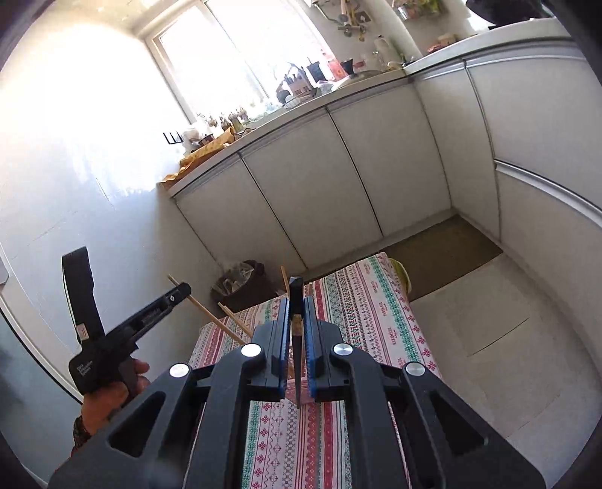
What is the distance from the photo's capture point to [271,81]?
1261 millimetres

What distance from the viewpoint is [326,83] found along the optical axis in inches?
42.20

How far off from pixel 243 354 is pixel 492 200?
0.895 metres

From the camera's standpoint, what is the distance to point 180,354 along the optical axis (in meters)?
0.682

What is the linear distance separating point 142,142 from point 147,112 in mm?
281

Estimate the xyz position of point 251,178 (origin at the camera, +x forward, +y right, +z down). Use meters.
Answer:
(0.930, -0.190, -0.298)

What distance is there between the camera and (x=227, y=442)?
0.040 m

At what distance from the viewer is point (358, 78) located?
2.646ft

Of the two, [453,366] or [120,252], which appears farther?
[120,252]

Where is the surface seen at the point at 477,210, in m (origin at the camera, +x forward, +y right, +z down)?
(0.724, 0.733, -0.157)

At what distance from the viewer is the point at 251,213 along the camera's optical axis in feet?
3.307

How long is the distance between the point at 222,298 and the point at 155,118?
1.102m

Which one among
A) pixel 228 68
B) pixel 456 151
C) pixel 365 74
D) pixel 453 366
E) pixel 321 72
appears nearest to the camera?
pixel 453 366

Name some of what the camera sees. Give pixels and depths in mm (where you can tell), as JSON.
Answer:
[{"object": "black chopstick", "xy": [296, 339]}, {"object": "tablecloth", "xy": [361, 312], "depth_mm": 467}]

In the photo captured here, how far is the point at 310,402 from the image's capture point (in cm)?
34.1

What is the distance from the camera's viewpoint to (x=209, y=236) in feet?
3.505

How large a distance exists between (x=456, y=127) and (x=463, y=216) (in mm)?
485

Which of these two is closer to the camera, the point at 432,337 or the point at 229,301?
the point at 432,337
